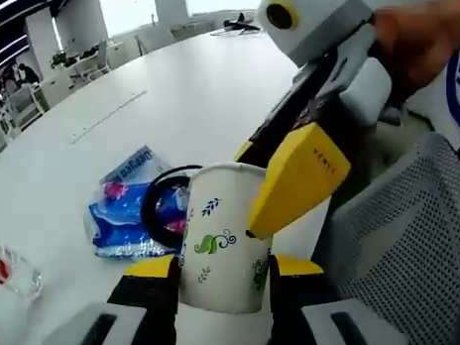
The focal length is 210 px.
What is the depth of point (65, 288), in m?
0.178
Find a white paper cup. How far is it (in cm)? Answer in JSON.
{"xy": [220, 251], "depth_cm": 9.4}
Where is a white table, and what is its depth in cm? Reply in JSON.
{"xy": [159, 98], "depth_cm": 53.7}
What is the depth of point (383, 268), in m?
0.120
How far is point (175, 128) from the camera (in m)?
0.410
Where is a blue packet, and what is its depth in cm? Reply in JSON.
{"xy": [121, 216], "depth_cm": 22.9}
